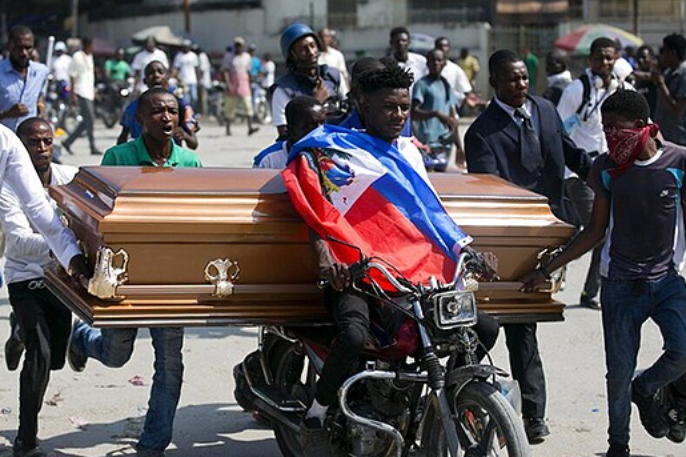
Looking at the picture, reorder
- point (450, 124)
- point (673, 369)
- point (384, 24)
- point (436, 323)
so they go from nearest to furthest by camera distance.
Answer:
point (436, 323) < point (673, 369) < point (450, 124) < point (384, 24)

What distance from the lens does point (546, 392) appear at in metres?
8.05

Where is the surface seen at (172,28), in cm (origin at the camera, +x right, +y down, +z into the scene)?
(-548, -642, 4634)

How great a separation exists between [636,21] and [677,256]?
3382cm

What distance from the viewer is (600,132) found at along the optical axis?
10.7 metres

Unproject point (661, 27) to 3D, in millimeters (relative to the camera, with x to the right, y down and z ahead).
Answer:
(9053, -5722, 41360)

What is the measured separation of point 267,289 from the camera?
6.05m

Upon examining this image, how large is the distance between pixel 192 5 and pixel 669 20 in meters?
15.1

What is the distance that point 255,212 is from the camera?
19.7ft

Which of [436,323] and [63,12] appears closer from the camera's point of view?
[436,323]

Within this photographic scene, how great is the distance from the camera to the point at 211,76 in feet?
119

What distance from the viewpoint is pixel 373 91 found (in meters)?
6.06

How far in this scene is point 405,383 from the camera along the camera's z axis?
19.0 ft

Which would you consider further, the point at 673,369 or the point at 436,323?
the point at 673,369

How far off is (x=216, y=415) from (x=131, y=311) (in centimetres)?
203

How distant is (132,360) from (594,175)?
357 centimetres

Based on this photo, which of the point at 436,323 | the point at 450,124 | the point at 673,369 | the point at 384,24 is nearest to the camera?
the point at 436,323

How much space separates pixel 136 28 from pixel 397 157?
42694 mm

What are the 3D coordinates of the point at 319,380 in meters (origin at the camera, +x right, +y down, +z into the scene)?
(-0.10, 0.62, 5.91)

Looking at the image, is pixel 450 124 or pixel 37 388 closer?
pixel 37 388

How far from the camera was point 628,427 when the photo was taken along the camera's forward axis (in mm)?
6634

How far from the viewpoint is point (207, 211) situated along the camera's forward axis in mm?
5910

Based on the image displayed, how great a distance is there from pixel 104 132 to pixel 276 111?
69.2 ft
